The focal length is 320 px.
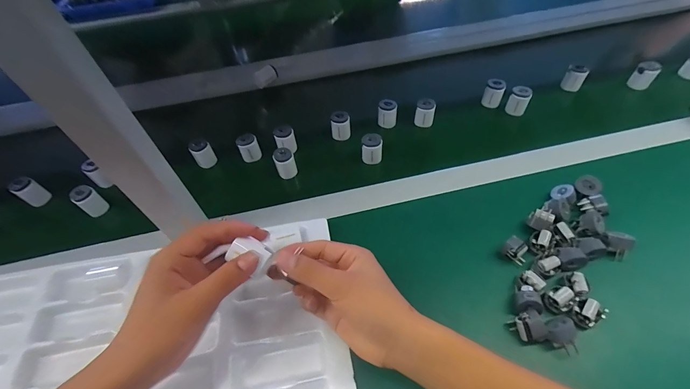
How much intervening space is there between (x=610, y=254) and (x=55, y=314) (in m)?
0.640

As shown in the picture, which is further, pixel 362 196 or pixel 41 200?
pixel 41 200

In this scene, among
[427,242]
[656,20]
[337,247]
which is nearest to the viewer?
[337,247]

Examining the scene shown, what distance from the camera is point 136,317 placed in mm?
248

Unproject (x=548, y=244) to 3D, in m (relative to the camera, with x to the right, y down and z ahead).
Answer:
(0.238, 0.058, 0.379)

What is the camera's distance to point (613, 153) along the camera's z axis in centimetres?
47.0

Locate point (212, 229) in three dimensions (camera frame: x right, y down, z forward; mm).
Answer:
(-114, 30, 280)

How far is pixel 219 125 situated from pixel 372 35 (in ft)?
2.086

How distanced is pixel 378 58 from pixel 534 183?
51.2 cm

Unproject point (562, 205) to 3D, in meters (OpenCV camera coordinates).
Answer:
(0.270, 0.014, 0.403)

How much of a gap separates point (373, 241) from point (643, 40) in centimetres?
149.5

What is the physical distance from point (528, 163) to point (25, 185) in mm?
721

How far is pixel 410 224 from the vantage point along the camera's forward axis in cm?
43.1

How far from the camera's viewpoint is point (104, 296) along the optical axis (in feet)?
1.217

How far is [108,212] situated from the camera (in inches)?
18.72

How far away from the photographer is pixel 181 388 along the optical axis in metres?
0.318

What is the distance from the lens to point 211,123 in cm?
72.1

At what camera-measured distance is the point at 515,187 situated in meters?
0.461

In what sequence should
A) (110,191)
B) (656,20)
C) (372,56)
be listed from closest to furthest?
1. (110,191)
2. (372,56)
3. (656,20)

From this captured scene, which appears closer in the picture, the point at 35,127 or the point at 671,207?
the point at 671,207

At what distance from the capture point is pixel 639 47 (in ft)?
4.110

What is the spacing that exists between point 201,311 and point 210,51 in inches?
36.31
